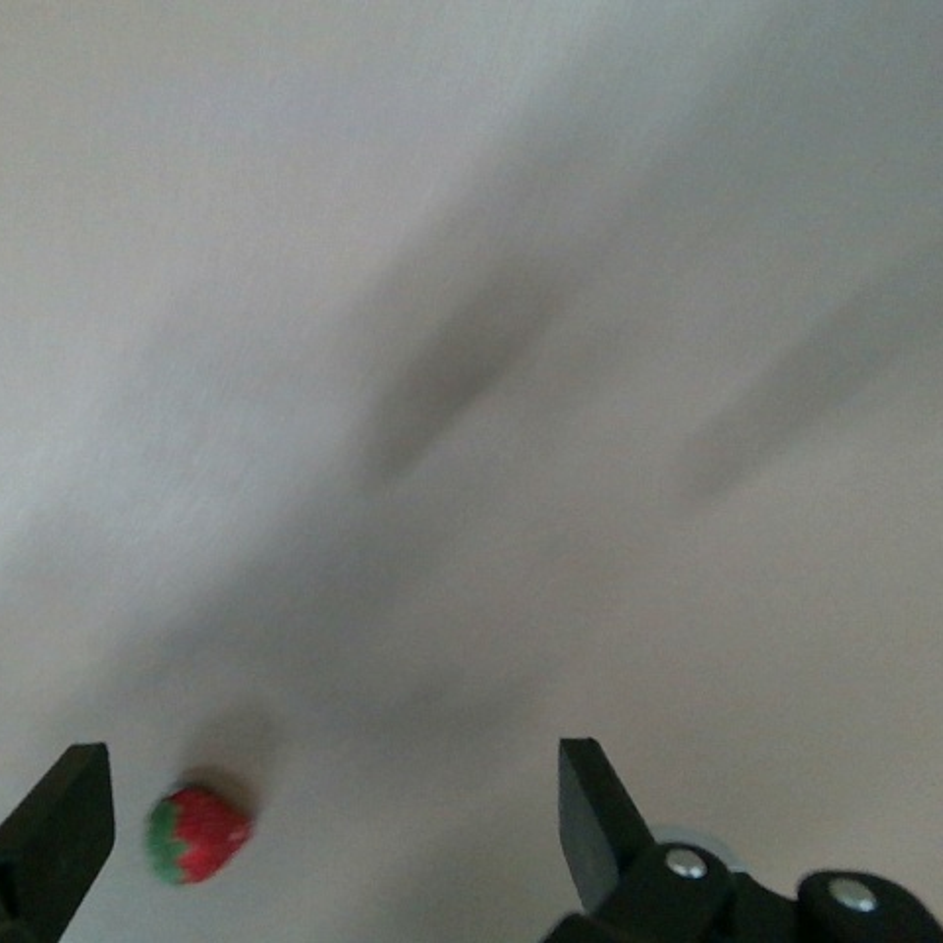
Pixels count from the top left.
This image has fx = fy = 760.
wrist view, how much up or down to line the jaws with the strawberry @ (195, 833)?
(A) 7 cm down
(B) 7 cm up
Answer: A
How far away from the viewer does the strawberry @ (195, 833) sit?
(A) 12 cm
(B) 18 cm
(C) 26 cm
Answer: C
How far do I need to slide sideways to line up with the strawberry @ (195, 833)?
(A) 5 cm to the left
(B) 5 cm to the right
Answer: A
